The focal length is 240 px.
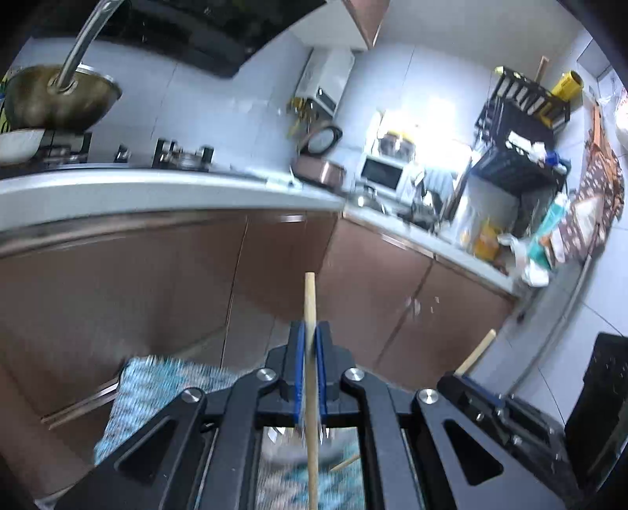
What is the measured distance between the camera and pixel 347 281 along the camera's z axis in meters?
1.100

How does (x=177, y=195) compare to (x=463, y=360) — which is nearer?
(x=177, y=195)

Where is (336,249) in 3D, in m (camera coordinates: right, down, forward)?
(0.115, -0.066, 1.096)

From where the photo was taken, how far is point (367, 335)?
1104 millimetres

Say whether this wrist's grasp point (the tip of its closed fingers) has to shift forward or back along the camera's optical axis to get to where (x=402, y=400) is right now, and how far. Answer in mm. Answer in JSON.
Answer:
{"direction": "back", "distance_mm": 60}

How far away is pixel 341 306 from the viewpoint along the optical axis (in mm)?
1136

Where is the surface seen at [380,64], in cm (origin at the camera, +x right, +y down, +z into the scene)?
(51.4, -147.5, 126.7)

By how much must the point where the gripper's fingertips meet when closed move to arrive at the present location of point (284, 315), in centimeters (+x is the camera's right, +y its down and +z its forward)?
(-11.2, 18.2, 87.1)

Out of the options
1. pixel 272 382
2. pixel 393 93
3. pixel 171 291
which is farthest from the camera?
pixel 393 93

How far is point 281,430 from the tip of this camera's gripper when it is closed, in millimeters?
240

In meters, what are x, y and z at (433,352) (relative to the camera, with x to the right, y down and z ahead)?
(0.574, 0.415, 0.970)

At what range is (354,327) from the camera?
1125 millimetres

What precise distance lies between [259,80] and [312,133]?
47.9 centimetres

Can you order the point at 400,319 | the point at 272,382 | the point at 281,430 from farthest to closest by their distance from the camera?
the point at 400,319 > the point at 281,430 > the point at 272,382

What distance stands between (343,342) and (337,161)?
1.176m

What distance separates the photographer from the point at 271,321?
90.6 cm

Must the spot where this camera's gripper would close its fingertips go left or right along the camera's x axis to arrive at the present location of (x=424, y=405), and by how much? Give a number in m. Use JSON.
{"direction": "right", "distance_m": 0.037}

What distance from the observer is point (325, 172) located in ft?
4.393

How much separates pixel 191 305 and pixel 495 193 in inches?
65.39

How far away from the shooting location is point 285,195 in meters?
0.597

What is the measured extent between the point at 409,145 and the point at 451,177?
0.386 metres

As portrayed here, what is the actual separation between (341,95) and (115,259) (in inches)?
65.13

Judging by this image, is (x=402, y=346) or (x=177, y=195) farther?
(x=402, y=346)

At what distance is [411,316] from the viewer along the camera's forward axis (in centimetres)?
99.3

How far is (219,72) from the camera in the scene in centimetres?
69.1

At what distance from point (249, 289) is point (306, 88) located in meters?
1.188

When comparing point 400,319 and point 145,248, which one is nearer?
point 145,248
